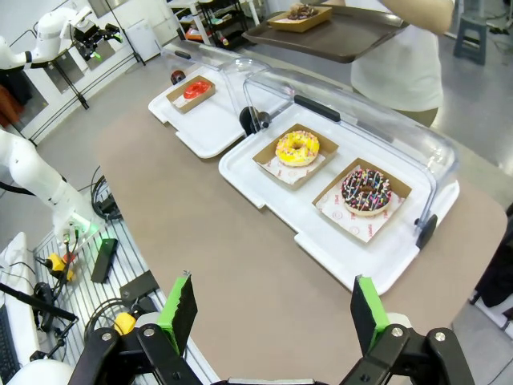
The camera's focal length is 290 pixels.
**the yellow donut @ (298, 147), width
Give it in cm.**
9.2 cm

**What's the as-the-crow-flies distance from the yellow donut @ (298, 147) to the brown cardboard box @ (294, 26) (cm)?**
32.3 cm

**From the camera, how far is the yellow donut @ (298, 147) (cm)?**
63.0 cm

